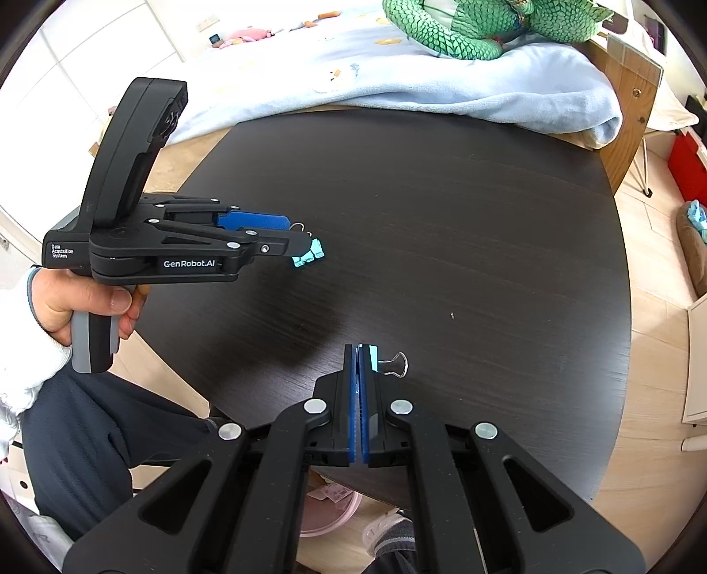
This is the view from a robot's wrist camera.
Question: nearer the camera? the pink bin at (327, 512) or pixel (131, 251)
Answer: That's pixel (131, 251).

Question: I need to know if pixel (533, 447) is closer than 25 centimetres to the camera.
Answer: yes

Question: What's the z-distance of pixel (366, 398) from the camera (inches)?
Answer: Depth: 3.5 inches.

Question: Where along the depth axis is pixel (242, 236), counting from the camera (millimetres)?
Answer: Somewhere near 144 millimetres.

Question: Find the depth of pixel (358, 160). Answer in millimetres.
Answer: Depth: 268 millimetres.

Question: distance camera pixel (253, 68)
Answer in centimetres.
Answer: Close to 56.9 centimetres.

